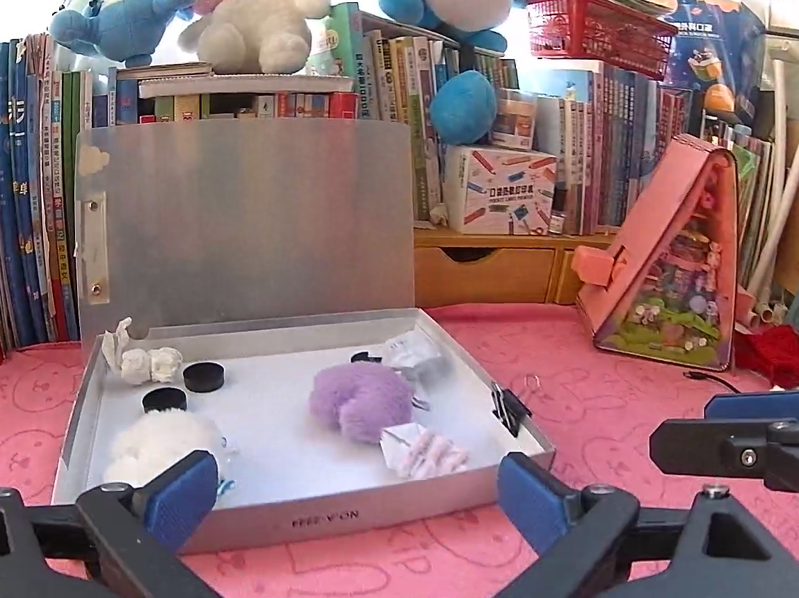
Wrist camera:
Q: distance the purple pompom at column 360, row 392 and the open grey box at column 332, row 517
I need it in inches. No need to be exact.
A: The distance of the purple pompom at column 360, row 392 from the open grey box at column 332, row 517 is about 4 inches.
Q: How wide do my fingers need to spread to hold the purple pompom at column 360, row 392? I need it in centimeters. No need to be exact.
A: The purple pompom at column 360, row 392 has a width of 7 centimeters.
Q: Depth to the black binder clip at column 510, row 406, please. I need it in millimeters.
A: The black binder clip at column 510, row 406 appears at a camera distance of 349 millimeters.
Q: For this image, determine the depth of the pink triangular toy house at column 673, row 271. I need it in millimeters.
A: The distance between the lens and the pink triangular toy house at column 673, row 271 is 477 millimeters.
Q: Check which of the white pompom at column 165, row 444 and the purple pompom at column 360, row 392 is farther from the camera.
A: As for the white pompom at column 165, row 444 and the purple pompom at column 360, row 392, the farther away is the purple pompom.
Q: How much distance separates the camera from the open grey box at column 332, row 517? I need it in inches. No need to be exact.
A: The open grey box at column 332, row 517 sits 11 inches from the camera.
